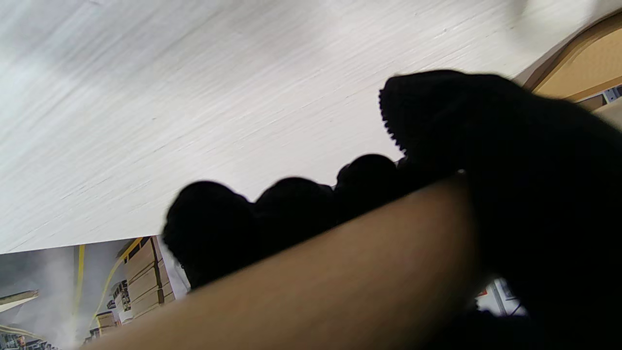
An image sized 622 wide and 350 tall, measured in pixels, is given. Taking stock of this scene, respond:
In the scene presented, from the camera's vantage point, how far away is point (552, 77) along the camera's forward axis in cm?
27.8

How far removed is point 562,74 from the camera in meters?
0.28
